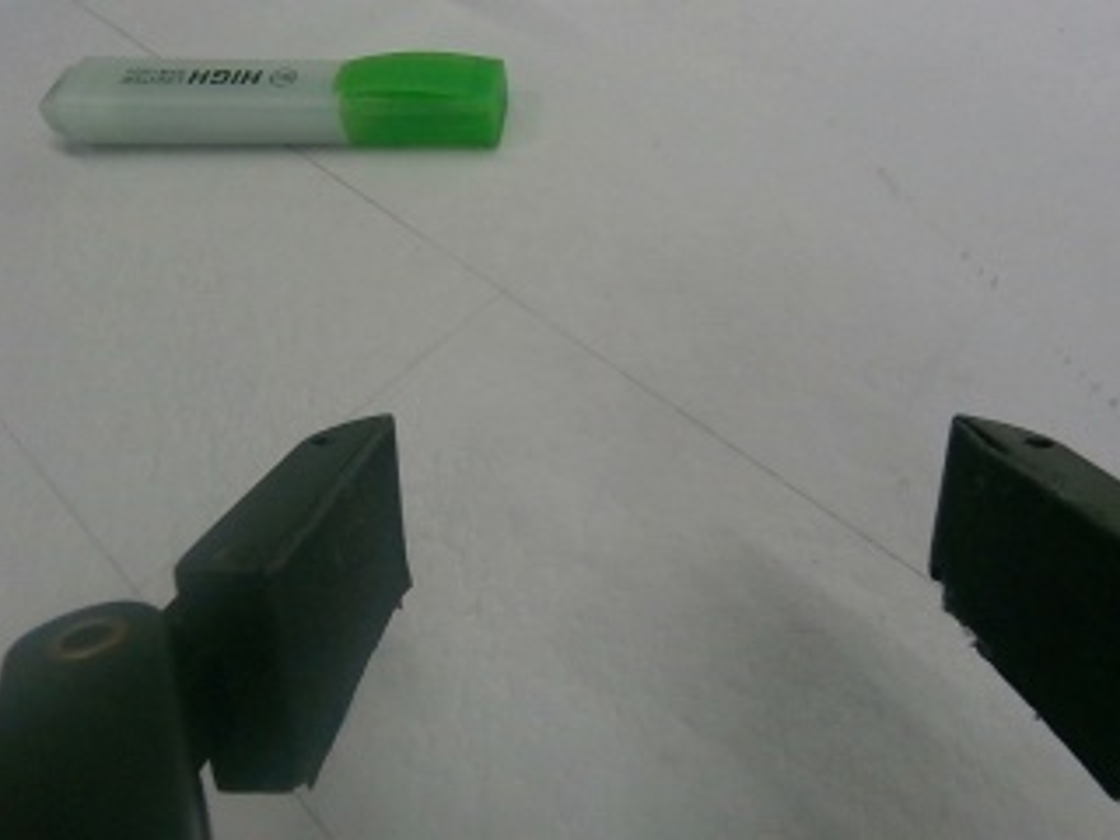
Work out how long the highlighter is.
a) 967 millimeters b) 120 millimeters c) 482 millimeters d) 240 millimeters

b)

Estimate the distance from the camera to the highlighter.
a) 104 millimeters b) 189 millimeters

b)

